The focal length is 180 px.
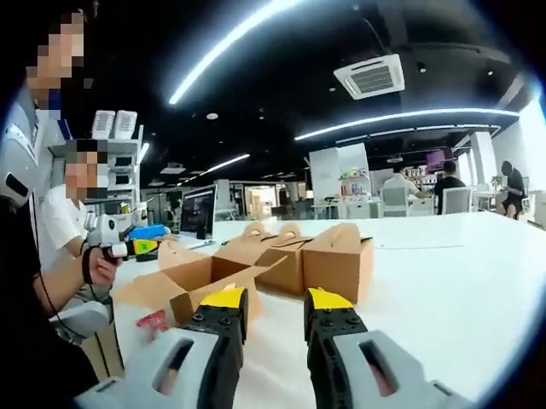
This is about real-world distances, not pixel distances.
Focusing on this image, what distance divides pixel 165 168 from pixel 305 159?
172.54 inches

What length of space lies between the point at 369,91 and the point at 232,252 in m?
2.872

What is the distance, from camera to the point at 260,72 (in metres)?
1.985

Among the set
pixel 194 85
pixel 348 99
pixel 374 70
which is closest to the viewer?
pixel 374 70

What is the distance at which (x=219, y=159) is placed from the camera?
16.911ft

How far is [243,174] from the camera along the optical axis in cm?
521.0

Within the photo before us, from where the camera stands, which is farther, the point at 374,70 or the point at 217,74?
the point at 217,74

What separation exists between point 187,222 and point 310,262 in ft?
2.684

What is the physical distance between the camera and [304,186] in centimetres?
535.1

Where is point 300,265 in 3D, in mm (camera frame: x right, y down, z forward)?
(40, 96, 278)

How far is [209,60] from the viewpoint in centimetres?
153.1

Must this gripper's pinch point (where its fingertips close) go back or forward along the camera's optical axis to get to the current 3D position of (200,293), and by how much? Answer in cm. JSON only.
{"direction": "forward", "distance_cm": 2.5}

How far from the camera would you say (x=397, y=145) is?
14.068 feet

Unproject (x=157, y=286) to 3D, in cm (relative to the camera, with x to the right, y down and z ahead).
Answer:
(-13.6, 9.3, 15.9)

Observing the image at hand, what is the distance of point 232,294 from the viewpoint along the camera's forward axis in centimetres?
9.6

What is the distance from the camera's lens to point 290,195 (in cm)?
533.2

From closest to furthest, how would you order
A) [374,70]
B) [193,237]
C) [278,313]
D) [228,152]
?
1. [278,313]
2. [193,237]
3. [374,70]
4. [228,152]

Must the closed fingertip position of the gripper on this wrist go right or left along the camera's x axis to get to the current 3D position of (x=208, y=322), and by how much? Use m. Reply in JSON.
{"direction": "left", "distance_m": 0.042}

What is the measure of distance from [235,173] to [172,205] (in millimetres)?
2312

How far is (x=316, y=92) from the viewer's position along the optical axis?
245.7 cm

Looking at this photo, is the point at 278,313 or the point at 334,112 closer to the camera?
the point at 278,313

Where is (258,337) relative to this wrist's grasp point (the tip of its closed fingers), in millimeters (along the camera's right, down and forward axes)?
(-32, 107, 50)

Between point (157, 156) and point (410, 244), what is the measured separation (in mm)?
5462

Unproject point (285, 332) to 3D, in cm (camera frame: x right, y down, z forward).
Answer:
(1.2, 15.9, 18.5)

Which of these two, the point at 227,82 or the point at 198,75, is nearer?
the point at 198,75

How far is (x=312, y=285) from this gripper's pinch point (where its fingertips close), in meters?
0.166

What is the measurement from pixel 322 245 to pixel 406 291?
0.560ft
